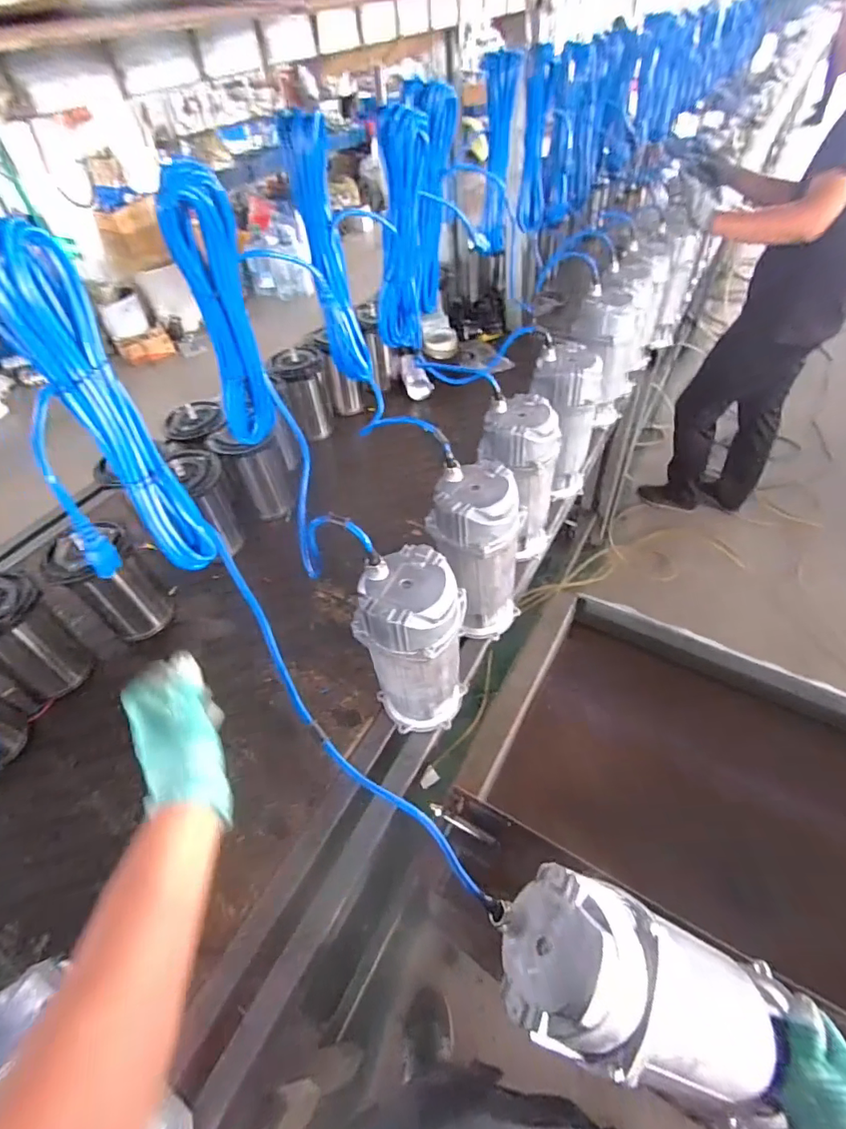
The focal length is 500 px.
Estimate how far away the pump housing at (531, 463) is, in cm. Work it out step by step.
Edges: (545, 399), (519, 558)
Physical size ~ 29.9 cm
Size in the image = sqrt((545 - 519)**2 + (558 - 399)**2) = 161 px
Depth = focal length * physical size / size in the image = 500 * 29.9 / 161 = 92.9 cm
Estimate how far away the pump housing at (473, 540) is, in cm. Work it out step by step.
Edges: (475, 463), (474, 638)
Physical size ~ 28.5 cm
Size in the image = sqrt((475 - 474)**2 + (638 - 463)**2) = 175 px
Depth = focal length * physical size / size in the image = 500 * 28.5 / 175 = 81.4 cm
